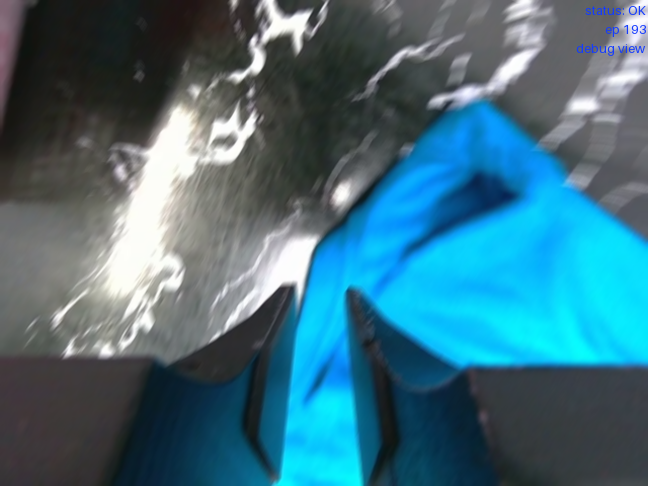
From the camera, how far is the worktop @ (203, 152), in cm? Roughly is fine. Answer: The camera is 17 centimetres from the worktop @ (203, 152).
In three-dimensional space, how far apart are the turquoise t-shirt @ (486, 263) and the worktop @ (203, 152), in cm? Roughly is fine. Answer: I get 14 centimetres.
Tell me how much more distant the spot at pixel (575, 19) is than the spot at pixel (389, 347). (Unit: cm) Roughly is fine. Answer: I'd say 8 centimetres.
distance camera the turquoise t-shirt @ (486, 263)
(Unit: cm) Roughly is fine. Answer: Somewhere near 19 centimetres.
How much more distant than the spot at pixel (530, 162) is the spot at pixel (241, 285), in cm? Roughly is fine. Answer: Just about 3 centimetres.
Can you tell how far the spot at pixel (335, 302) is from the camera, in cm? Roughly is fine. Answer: Close to 20 centimetres.
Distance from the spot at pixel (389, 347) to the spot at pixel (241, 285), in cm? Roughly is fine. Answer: roughly 13 centimetres
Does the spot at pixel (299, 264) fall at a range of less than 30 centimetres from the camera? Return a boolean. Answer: True
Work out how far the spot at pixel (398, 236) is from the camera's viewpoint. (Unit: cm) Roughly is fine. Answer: Maybe 19 centimetres.
